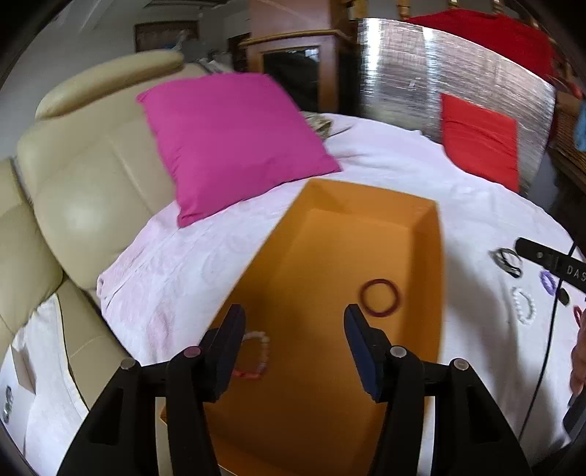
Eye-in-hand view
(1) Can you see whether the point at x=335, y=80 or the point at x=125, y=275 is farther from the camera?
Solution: the point at x=335, y=80
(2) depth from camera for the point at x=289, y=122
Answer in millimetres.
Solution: 456 millimeters
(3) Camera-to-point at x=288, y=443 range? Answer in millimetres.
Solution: 150 millimeters
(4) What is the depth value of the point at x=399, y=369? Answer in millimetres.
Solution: 63 millimeters
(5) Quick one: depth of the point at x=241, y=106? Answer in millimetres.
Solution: 398 millimeters
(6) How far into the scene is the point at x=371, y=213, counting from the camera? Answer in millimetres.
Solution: 335 millimeters
